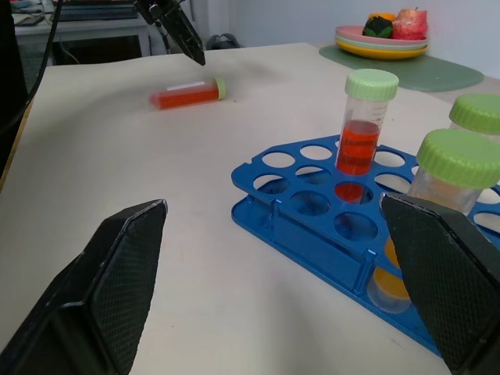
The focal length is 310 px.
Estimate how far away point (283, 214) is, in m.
0.223
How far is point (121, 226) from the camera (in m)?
0.072
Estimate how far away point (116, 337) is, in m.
0.063
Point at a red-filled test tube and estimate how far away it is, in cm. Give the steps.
Pixel: (195, 93)
Edge pixels: (151, 100), (225, 87)
Span in the image = √((225 - 151)² + (100 - 87)²) = 75 px
Real span ≈ 11.2 cm
Depth = focal length × real span / span in the image = 310 × 11.2 / 75 = 46.3 cm
